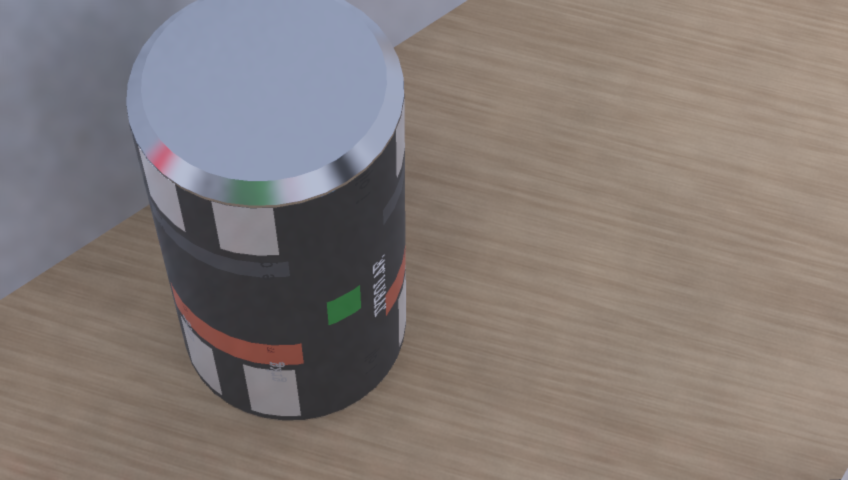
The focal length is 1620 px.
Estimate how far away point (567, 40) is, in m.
0.545
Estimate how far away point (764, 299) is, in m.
0.492
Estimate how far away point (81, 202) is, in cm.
48.4
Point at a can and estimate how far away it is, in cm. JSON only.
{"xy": [278, 197], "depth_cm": 36.8}
